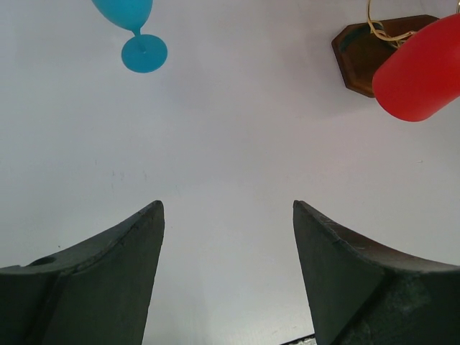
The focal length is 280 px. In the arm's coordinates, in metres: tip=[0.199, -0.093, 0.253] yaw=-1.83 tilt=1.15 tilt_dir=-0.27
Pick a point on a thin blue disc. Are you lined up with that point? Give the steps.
Thin blue disc: at (144, 53)
Going straight down, the gripper lands at: (227, 234)
Error right in the image ≈ -0.133 m
Error up in the image ≈ 0.291 m
Image right, in the arm's axes = (cos(yaw), sin(yaw)) = (cos(-1.83), sin(-1.83)) = (-0.256, -0.967)
Image up, in the arm's axes = (-sin(yaw), cos(yaw)) = (0.967, -0.256)
Move = error right · image right + error up · image up = -0.133 · (-0.256, -0.967) + 0.291 · (0.967, -0.256) = (0.315, 0.054) m
Goal = tip + move = (0.199, -0.093) + (0.315, 0.054) = (0.514, -0.039) m
Distance to move = √(0.315² + 0.054²) = 0.320 m
Lined up (within 0.02 m)? 0.320 ≥ 0.02, so no
